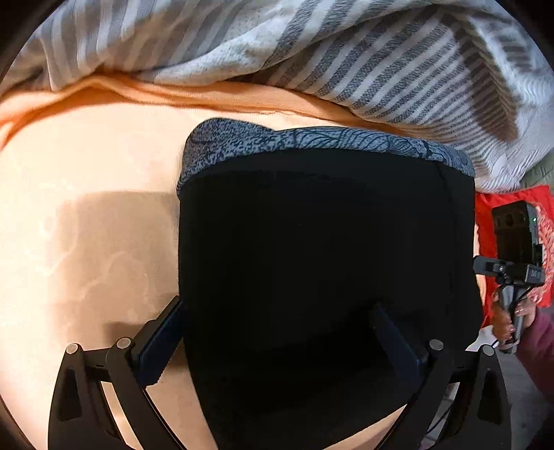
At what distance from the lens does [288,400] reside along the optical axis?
8.4cm

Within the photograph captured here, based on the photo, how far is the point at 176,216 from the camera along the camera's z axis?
5.37 inches

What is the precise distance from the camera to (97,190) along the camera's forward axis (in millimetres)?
107

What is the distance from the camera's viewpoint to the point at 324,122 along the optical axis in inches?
7.69

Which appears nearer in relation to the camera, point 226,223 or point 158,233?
point 226,223

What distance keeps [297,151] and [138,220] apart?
0.366ft

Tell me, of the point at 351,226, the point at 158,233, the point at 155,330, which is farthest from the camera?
the point at 158,233

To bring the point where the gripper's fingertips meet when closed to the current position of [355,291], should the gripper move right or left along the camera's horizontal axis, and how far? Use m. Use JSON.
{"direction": "right", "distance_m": 0.037}

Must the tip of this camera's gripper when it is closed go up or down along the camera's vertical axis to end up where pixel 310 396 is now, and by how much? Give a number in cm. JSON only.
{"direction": "down", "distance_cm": 4.8}

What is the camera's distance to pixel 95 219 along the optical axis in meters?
0.107

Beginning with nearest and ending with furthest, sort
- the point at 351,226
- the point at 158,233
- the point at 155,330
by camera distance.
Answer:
the point at 155,330 → the point at 351,226 → the point at 158,233

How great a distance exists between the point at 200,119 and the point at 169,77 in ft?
0.151

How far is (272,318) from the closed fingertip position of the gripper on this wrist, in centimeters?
3.9

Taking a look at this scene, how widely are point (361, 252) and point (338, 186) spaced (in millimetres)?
35

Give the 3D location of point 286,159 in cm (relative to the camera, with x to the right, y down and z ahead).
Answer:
(0.5, -3.9, 10.8)

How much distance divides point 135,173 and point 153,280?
7.6 centimetres

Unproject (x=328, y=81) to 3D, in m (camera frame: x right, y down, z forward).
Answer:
(0.044, -0.132, 0.147)

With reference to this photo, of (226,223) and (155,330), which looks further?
(226,223)

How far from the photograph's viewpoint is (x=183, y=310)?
101 mm

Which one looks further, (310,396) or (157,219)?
(157,219)

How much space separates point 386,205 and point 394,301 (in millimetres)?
51

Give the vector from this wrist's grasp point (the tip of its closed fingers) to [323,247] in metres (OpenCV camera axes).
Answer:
(0.022, -0.028, -0.032)

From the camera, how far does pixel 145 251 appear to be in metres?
0.124

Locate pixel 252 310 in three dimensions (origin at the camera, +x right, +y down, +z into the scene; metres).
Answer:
(-0.011, 0.035, 0.093)

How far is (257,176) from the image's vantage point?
0.106m

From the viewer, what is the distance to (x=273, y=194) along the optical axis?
10.4cm
